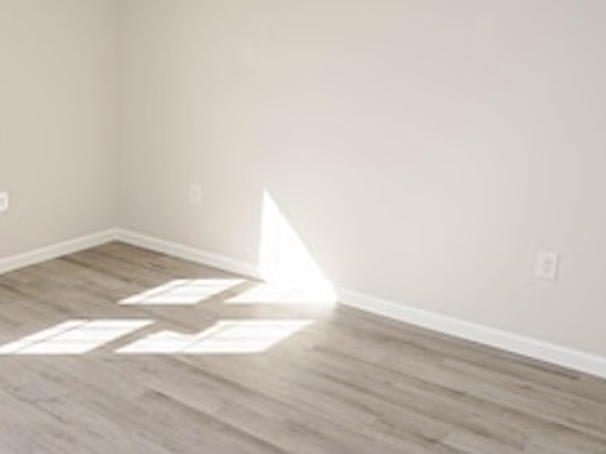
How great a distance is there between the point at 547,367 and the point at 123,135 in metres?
2.94

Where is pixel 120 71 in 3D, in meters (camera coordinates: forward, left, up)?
(4.85, 1.27, 1.09)

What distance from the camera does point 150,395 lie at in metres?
3.03

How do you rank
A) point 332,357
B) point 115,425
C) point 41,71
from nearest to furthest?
point 115,425 < point 332,357 < point 41,71

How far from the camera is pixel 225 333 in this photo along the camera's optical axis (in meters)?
3.73

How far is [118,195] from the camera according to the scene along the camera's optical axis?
5098 millimetres

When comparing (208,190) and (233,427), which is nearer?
(233,427)

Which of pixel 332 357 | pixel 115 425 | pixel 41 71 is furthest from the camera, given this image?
pixel 41 71

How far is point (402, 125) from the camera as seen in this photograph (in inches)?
154

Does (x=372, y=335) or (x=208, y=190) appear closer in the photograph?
(x=372, y=335)

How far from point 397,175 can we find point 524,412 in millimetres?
1299

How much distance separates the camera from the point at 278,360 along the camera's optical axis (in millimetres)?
3491

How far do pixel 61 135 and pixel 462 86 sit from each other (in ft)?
8.00

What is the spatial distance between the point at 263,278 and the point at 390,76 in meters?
1.45

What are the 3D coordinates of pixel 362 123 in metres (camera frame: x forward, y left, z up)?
(4.01, -0.28, 0.56)

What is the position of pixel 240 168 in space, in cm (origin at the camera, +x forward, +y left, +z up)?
(449, 40, 36)

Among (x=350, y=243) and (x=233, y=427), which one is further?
(x=350, y=243)

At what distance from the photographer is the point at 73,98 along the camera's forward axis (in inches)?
179

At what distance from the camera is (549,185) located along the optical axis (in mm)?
3625

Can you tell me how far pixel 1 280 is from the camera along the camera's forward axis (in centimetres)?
414

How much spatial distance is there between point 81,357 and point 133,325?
0.47 m

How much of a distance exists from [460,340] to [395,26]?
5.26ft

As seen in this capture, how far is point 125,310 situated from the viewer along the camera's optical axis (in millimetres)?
3898
